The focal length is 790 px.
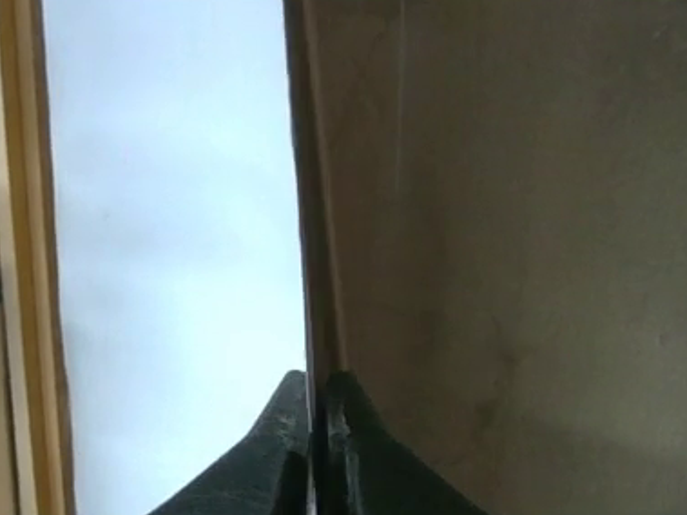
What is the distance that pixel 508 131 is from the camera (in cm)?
21.0

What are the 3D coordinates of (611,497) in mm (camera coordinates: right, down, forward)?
(71, 63, 205)

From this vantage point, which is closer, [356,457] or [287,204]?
[356,457]

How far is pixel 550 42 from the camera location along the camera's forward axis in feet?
0.653

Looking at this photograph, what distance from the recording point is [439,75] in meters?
0.221

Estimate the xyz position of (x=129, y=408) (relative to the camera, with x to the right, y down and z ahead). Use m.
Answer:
(-0.096, 0.068, 0.348)

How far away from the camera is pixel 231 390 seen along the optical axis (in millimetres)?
299

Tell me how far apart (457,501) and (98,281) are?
0.957 feet

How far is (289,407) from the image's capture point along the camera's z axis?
0.119m

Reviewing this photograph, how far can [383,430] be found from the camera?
0.108 m

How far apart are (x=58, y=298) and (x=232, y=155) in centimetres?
14.6

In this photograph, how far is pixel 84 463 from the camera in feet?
1.250

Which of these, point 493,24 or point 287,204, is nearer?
point 493,24

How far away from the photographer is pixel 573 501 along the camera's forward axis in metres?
0.213

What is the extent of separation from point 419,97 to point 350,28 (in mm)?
32

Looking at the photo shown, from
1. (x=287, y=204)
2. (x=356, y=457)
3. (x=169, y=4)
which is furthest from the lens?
(x=169, y=4)

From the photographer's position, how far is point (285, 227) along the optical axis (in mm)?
266

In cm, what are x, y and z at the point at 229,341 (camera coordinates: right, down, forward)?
(-4.3, 3.2, 29.5)

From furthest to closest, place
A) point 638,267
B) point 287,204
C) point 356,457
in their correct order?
point 287,204, point 638,267, point 356,457

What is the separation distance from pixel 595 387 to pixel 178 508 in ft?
0.483

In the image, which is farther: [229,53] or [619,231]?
[229,53]

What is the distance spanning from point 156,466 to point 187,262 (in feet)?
0.326

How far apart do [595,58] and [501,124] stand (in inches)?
1.14
